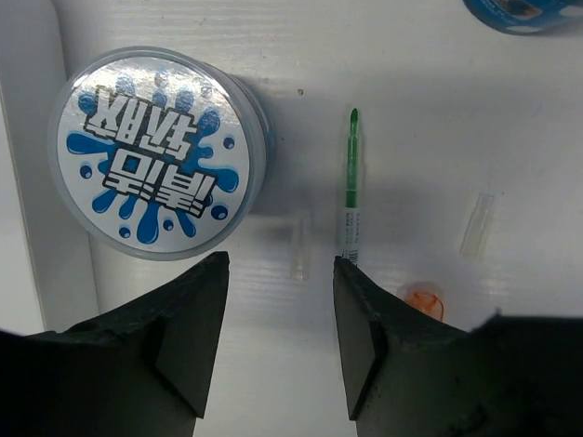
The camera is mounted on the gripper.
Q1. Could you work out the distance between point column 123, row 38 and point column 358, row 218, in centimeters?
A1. 13.7

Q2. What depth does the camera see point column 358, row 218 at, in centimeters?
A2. 18.1

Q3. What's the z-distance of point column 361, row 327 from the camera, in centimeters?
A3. 8.4

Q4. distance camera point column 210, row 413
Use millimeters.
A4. 216

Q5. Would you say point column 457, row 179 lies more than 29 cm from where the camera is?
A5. No.

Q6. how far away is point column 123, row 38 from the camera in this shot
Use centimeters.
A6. 16.3

